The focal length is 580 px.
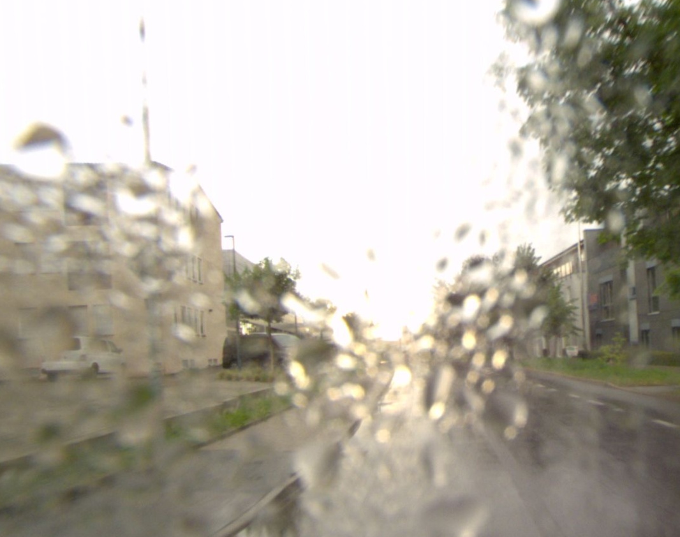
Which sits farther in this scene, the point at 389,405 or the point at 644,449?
the point at 389,405

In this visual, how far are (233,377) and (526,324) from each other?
21726 millimetres

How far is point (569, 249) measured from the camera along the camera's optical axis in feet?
155

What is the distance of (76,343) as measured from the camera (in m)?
27.9

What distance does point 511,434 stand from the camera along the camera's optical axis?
9.62 metres

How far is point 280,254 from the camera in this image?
2290cm

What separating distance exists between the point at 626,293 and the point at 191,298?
26873mm

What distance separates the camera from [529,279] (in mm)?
38253

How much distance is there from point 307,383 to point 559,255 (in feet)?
120

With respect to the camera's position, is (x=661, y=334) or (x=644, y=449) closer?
(x=644, y=449)

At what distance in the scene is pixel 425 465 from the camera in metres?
7.65

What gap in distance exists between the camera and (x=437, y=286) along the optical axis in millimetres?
69702

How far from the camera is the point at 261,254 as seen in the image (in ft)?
76.0

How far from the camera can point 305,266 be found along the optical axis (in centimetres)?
2334

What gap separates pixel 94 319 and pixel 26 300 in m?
3.45

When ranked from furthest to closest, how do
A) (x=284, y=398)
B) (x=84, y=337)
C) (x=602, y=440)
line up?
(x=84, y=337) → (x=284, y=398) → (x=602, y=440)

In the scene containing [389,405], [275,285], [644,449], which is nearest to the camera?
[644,449]

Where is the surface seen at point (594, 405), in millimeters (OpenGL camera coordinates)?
(6080, -3185, -12602)

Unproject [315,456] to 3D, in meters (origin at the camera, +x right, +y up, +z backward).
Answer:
(-0.31, -2.97, -9.07)

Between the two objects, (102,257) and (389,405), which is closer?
(389,405)

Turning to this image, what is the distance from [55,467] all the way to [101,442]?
5.91 feet

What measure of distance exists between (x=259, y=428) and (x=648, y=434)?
25.2ft

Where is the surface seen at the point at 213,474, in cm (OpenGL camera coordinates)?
(-160, -276, -790)
